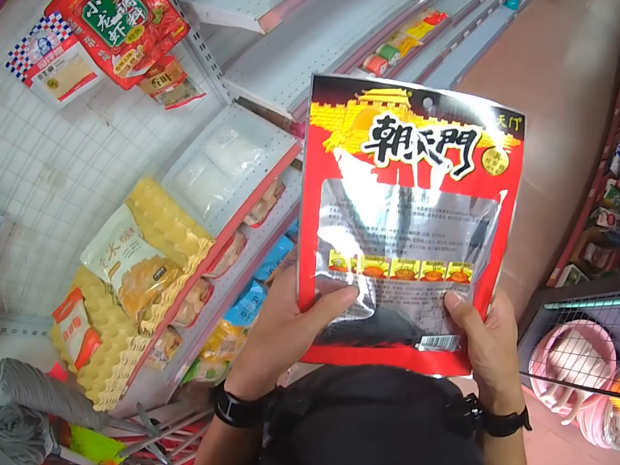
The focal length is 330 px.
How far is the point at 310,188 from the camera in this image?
0.264 metres

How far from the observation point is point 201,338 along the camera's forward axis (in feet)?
3.341

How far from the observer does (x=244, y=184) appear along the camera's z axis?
80.9cm

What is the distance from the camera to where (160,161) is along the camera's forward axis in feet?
2.915

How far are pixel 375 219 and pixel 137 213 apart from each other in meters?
0.723

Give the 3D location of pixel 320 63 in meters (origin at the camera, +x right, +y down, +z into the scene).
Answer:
(0.013, -0.420, 0.735)

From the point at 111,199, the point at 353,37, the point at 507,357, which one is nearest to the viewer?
the point at 507,357

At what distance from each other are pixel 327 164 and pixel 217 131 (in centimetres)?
70.0

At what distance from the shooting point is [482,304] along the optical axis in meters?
0.270

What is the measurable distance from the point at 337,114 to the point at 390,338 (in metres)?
0.197

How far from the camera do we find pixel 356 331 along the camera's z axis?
10.91 inches

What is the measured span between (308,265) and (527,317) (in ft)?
4.229

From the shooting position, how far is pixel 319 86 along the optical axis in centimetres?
23.7

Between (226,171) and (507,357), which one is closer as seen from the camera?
(507,357)

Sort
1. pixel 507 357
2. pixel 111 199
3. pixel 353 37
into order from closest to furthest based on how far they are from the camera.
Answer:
pixel 507 357, pixel 353 37, pixel 111 199

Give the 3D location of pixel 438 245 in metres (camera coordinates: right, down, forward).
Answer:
(0.107, 0.011, 0.257)

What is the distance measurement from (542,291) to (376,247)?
1.313m

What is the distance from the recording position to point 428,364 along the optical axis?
0.289m

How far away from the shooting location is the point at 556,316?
0.905 meters

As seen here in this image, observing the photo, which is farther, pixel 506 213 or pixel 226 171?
pixel 226 171

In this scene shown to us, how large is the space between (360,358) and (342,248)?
121 mm

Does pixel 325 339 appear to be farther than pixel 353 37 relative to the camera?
No

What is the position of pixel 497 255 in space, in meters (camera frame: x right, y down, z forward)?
(0.166, 0.019, 0.256)
